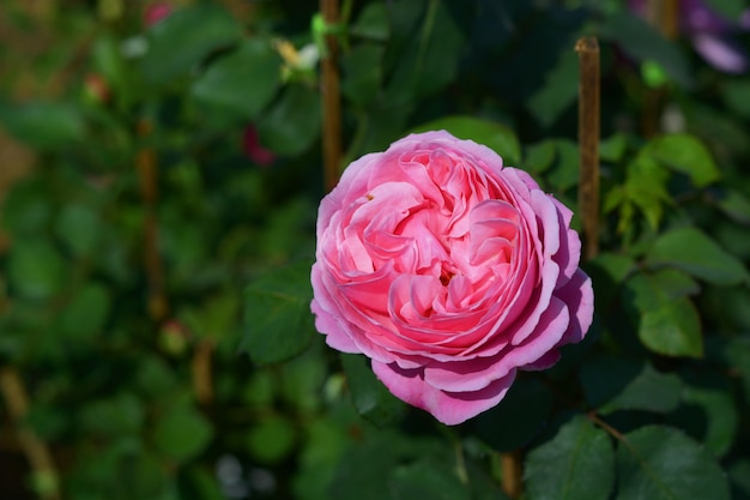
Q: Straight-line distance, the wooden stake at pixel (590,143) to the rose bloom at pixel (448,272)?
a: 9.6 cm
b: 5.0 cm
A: a
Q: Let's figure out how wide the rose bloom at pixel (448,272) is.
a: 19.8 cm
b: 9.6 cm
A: b
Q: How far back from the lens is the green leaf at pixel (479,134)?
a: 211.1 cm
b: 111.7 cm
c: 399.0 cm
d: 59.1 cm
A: d
